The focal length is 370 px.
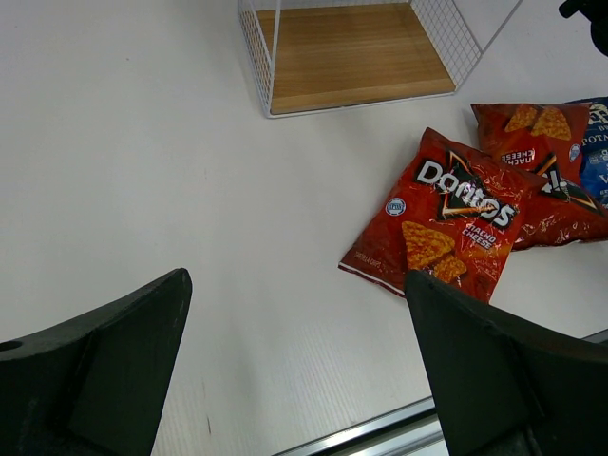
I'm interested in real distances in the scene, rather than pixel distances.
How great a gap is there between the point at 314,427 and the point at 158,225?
0.271 metres

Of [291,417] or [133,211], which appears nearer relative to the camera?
[291,417]

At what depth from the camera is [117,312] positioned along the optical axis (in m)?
0.096

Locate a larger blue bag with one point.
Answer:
[594, 142]

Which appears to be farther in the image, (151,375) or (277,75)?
(277,75)

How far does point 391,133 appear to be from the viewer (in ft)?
1.704

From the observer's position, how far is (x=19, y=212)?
39.9cm

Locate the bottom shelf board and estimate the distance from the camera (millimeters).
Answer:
[351,52], 552 millimeters

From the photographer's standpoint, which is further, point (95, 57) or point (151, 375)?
point (95, 57)

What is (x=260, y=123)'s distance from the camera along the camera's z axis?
0.491 metres

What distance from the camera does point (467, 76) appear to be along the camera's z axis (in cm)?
53.8

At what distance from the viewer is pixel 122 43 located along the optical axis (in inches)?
19.97

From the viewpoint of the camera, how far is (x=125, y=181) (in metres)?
0.431

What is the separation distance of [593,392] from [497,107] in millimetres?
544

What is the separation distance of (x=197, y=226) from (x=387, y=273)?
0.221m

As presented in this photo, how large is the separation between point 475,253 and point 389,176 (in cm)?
14.4

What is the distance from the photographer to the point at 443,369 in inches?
4.47

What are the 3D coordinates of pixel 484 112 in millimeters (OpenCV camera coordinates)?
(252, -168, 520)

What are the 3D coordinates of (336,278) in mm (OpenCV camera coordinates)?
(36, 54, 426)
